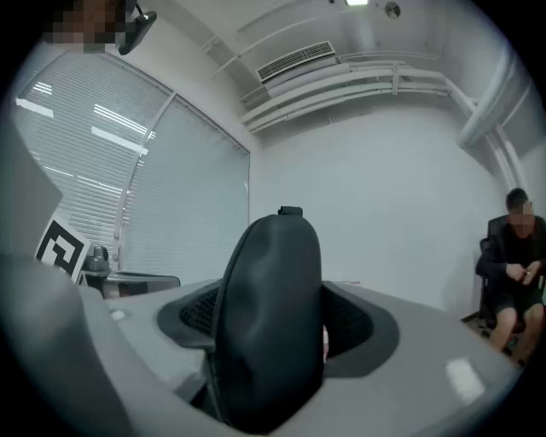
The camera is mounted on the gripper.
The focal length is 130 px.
How much distance separates the camera from pixel (235, 217), in metres? Number only.
=> 1.120
Along the viewing direction, how far away is pixel (352, 172), in metres? Number only.
=> 1.085
Q: distance between pixel (225, 114) and pixel (352, 172), in metres? Number only.
=> 1.390
distance from camera to pixel (293, 116), in metres? Number only.
=> 1.214
In three-dimensional space, how far apart are pixel (339, 215) and pixel (235, 217), in metres? Number only.
=> 0.938
what depth is pixel (339, 215) at
Report lengths in metres. Number only.
=> 1.110
